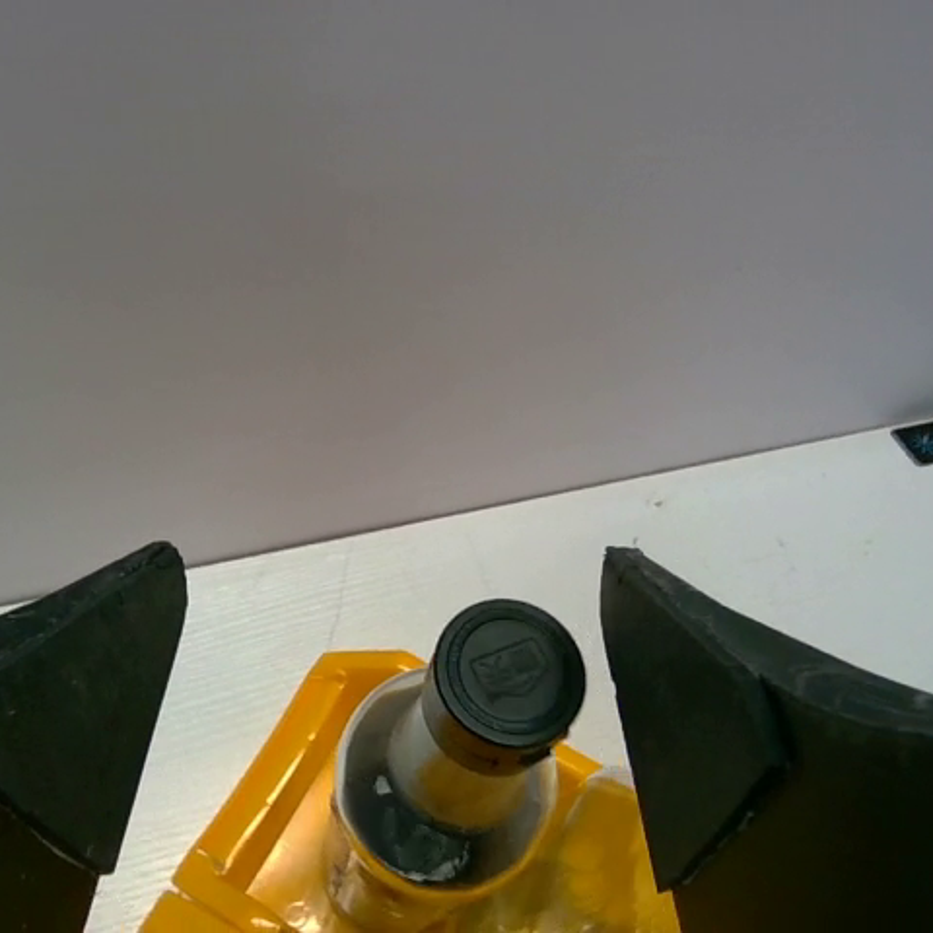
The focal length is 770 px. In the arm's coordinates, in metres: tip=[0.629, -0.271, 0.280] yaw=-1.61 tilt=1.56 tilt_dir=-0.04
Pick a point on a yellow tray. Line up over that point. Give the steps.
Yellow tray: pixel (247, 875)
Going straight down, the gripper lands at: (358, 734)
Gap right in the image ≈ -0.035 m
Gap up in the image ≈ -0.018 m
Image right, in the arm's axes = (cos(yaw), sin(yaw)) = (cos(-1.61), sin(-1.61)) = (-0.039, -0.999)
Image up, in the arm's axes = (-sin(yaw), cos(yaw)) = (0.999, -0.039)
Move = gap right * image right + gap up * image up = -0.035 * (-0.039, -0.999) + (-0.018) * (0.999, -0.039) = (-0.017, 0.036) m
New position = tip + move = (0.629, -0.271) + (-0.017, 0.036) = (0.612, -0.235) m
Length of the move = sqrt((-0.017)^2 + 0.036^2) = 0.040 m
Lined up to begin with (within 0.02 m)? 0.040 >= 0.02, so no
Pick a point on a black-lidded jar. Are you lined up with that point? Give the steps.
Black-lidded jar: pixel (413, 766)
Going straight down, the gripper lands at: (358, 734)
Gap right in the image ≈ 0.013 m
Gap up in the image ≈ -0.019 m
Image right, in the arm's axes = (cos(yaw), sin(yaw)) = (cos(-1.61), sin(-1.61)) = (-0.039, -0.999)
Image up, in the arm's axes = (-sin(yaw), cos(yaw)) = (0.999, -0.039)
Move = gap right * image right + gap up * image up = 0.013 * (-0.039, -0.999) + (-0.019) * (0.999, -0.039) = (-0.019, -0.012) m
New position = tip + move = (0.629, -0.271) + (-0.019, -0.012) = (0.610, -0.283) m
Length of the move = sqrt((-0.019)^2 + (-0.012)^2) = 0.022 m
Lined up (within 0.02 m)? 0.022 >= 0.02, so no
